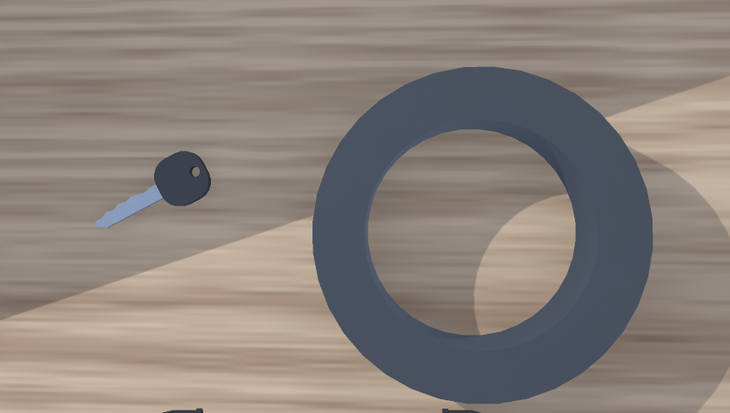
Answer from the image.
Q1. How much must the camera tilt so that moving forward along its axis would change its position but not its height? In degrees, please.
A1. 87 deg

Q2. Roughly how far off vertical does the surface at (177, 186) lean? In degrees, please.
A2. 90 deg

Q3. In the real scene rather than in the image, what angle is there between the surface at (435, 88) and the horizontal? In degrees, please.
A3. 0 deg

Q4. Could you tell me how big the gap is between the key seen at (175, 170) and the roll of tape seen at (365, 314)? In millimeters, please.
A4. 43 millimetres

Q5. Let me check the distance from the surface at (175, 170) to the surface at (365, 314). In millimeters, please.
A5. 90 millimetres

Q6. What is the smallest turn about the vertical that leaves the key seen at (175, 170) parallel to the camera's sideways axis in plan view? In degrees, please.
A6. 28 deg

